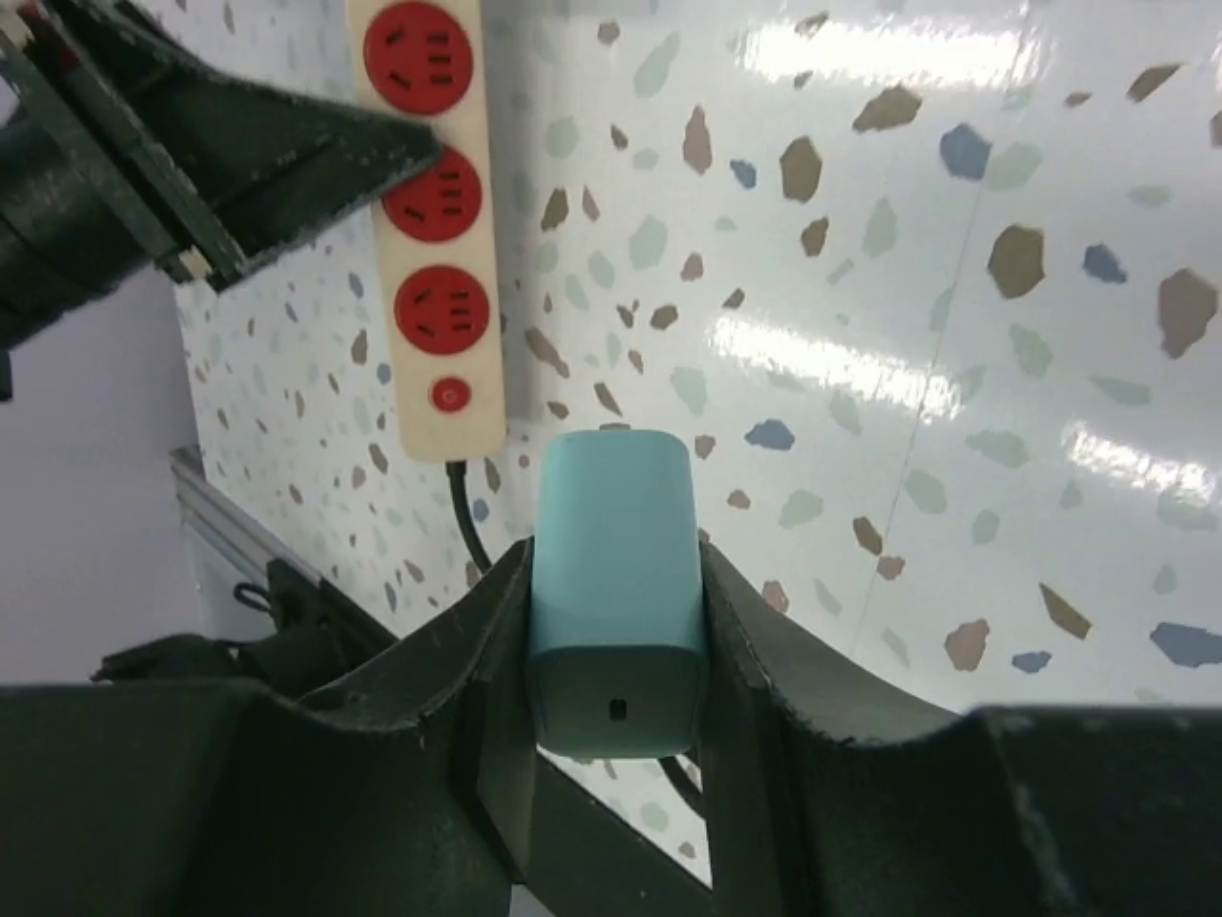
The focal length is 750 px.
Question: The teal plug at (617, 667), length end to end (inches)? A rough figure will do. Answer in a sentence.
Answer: The longest visible dimension of the teal plug at (617, 667) is 2 in.

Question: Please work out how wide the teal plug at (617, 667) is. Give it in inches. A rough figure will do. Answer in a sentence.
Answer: The real-world width of the teal plug at (617, 667) is close to 1 in.

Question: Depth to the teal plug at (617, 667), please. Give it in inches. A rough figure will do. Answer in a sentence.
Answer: From the lens, the teal plug at (617, 667) is about 4 in away.

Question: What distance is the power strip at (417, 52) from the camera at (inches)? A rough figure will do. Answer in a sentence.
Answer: In this image, the depth of the power strip at (417, 52) is roughly 10 in.

